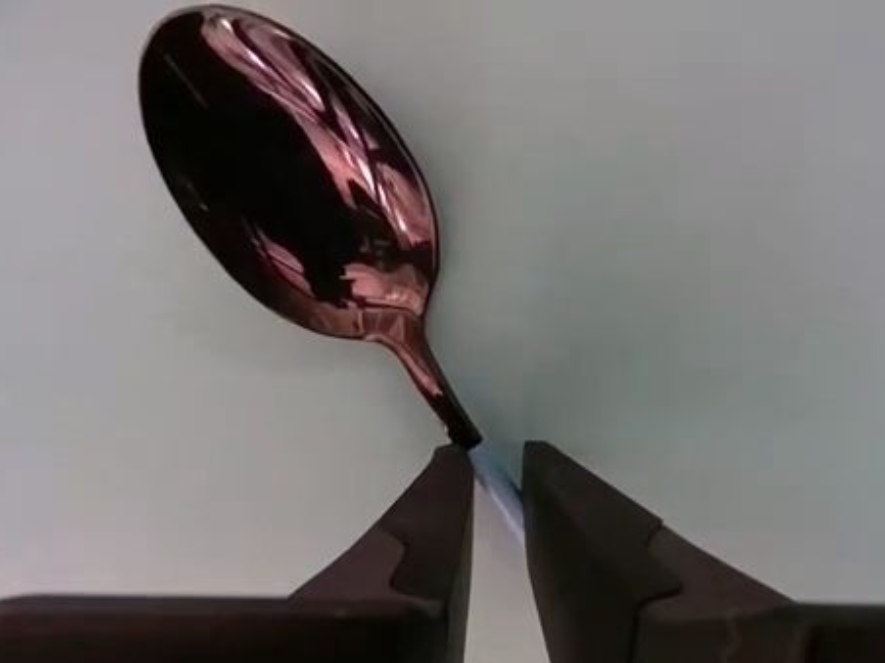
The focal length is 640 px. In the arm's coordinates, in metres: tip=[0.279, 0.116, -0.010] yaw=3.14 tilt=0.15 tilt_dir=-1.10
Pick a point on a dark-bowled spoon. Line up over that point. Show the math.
Dark-bowled spoon: at (292, 175)
Going straight down, the gripper lands at: (492, 439)
Offset right in the picture ≈ -0.034 m
Offset up in the picture ≈ 0.050 m
Picture right, in the arm's axes = (cos(yaw), sin(yaw)) = (cos(3.14), sin(3.14)) = (-1.000, 0.002)
Picture up, in the arm's axes = (-sin(yaw), cos(yaw)) = (-0.002, -1.000)
Move = offset right × picture right + offset up × picture up = -0.034 × (-1.000, 0.002) + 0.050 × (-0.002, -1.000) = (0.034, -0.050) m
Target = tip + move = (0.279, 0.116) + (0.034, -0.050) = (0.313, 0.066) m
Distance to move = √(0.034² + (-0.050)²) = 0.060 m
Lined up to begin with (within 0.02 m)? 0.060 ≥ 0.02, so no
